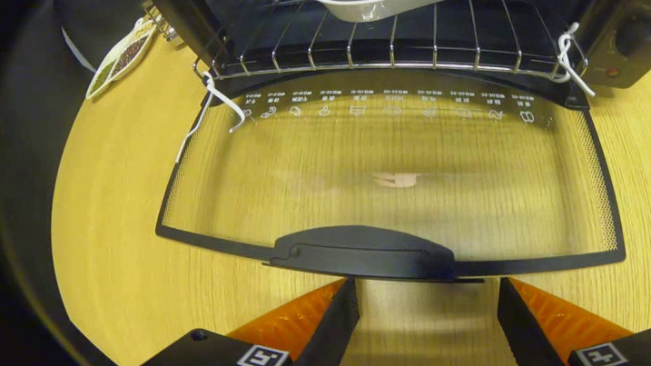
the spot at (318,119) depth: 20.6 cm
measured depth of the spot at (542,104): 15.9 cm
the spot at (551,362) depth value: 5.3 cm
